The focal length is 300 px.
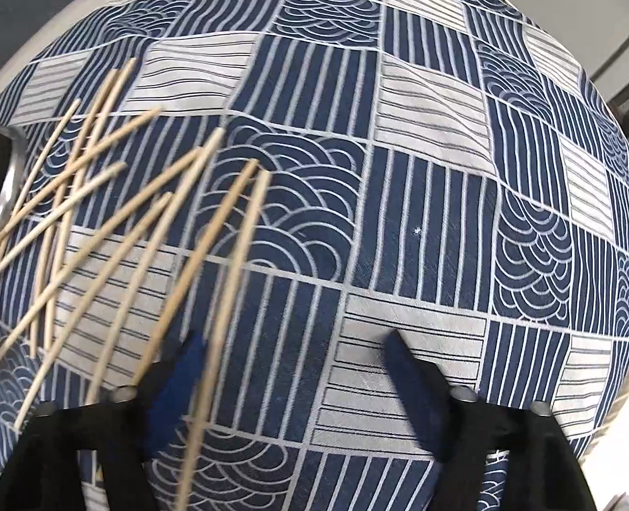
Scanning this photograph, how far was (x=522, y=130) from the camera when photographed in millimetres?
151

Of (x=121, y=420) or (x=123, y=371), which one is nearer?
(x=121, y=420)

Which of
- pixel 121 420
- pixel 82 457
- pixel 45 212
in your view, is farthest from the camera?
pixel 45 212

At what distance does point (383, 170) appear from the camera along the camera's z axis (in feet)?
0.447

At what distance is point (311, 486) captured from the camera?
0.108 m

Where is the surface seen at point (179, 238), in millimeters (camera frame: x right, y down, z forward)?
(-61, -8, 125)

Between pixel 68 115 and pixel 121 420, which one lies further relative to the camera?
pixel 68 115

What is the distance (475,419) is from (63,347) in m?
0.183

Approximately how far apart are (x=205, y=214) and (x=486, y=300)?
140 mm

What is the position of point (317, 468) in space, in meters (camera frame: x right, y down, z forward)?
(0.004, 0.096, 0.110)

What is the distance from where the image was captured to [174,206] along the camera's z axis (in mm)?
125

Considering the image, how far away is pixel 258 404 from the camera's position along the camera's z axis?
11.4cm

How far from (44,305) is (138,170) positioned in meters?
0.096

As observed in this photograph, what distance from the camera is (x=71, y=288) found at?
4.57 inches

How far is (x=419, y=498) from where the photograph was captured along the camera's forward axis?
108 mm

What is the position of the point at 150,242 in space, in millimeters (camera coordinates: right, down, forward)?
(-75, -6, 121)

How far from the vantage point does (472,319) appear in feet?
0.414

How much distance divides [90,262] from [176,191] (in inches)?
2.35

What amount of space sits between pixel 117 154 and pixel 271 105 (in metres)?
0.089

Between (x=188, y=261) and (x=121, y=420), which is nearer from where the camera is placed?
(x=121, y=420)

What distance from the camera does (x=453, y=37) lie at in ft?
0.539

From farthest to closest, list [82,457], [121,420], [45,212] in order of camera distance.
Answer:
[45,212]
[82,457]
[121,420]

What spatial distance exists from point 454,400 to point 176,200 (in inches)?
5.34
